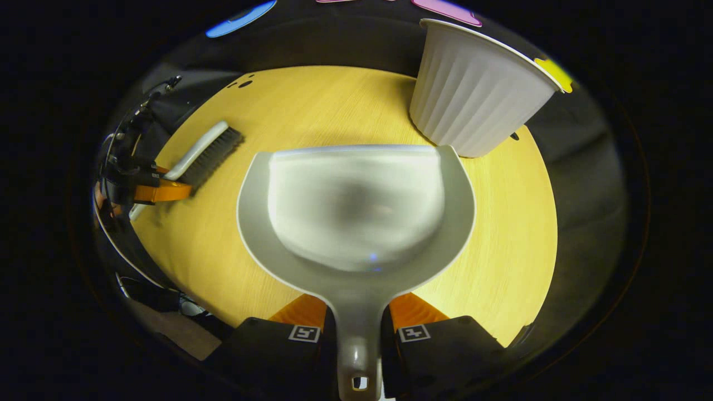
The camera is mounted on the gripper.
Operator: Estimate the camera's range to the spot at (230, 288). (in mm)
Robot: I'd say 171 millimetres.
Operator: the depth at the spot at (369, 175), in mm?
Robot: The camera is 175 millimetres from the spot at (369, 175).
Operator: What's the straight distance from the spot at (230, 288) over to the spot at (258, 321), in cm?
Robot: Close to 16.8 centimetres.
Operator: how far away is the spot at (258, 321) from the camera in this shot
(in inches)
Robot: About 2.6 inches from the camera.
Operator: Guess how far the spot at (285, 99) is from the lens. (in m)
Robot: Estimated at 0.292 metres.
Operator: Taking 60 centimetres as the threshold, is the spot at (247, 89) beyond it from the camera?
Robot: No
